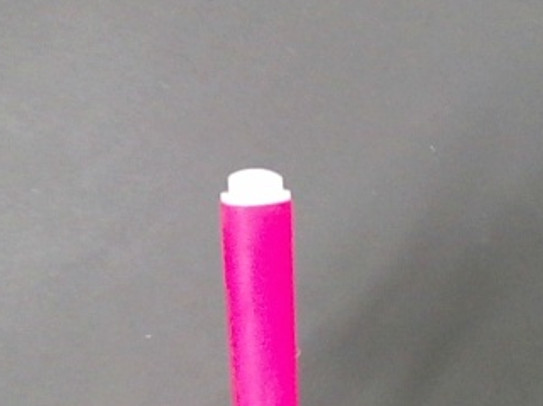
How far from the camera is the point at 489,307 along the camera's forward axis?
0.439 meters

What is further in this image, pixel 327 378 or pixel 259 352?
pixel 327 378

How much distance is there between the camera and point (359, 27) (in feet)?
1.419

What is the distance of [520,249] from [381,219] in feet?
0.330

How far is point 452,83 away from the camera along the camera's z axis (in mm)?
438

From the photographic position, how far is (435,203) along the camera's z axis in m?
0.437

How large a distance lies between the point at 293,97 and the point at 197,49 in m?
0.068

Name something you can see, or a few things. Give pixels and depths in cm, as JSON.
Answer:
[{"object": "pink marker", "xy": [261, 332], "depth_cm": 13.5}]

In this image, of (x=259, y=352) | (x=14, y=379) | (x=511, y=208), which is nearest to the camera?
(x=259, y=352)

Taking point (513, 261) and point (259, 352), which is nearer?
point (259, 352)

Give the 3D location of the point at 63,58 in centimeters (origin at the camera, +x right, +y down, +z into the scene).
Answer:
(-12.8, -8.9, 41.7)

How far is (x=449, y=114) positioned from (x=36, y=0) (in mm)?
271

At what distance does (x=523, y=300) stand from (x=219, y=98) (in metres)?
0.247

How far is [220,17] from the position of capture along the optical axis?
1.395 feet

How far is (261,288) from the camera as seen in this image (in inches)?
5.28

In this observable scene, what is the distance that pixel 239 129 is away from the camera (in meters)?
0.426

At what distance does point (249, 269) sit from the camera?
0.134m

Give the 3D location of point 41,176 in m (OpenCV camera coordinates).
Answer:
(-0.142, -0.016, 0.416)
